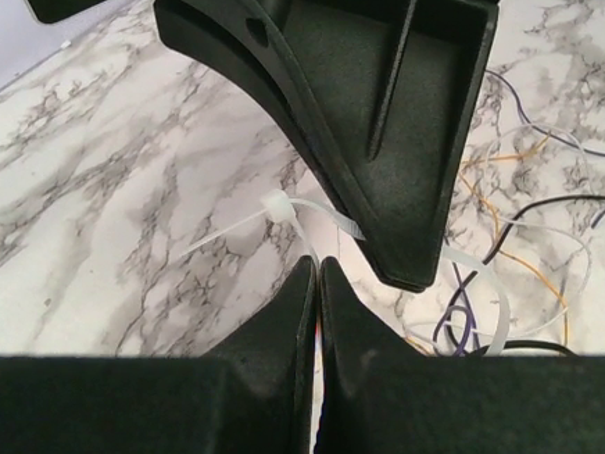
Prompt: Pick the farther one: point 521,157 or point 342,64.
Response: Point 521,157.

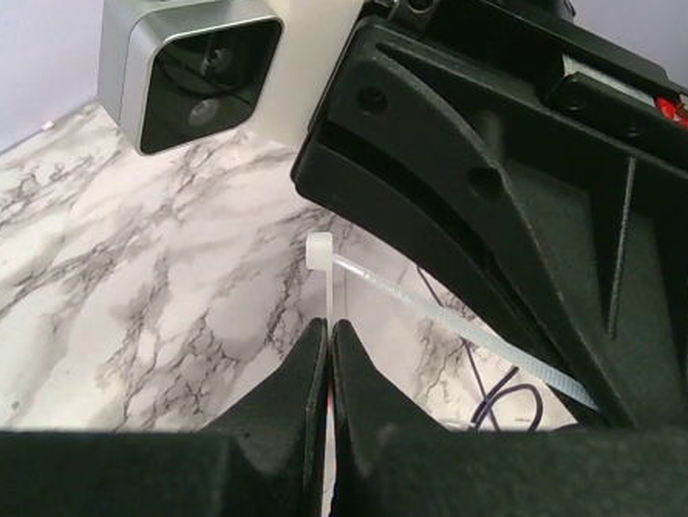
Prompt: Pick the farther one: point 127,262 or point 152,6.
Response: Point 127,262.

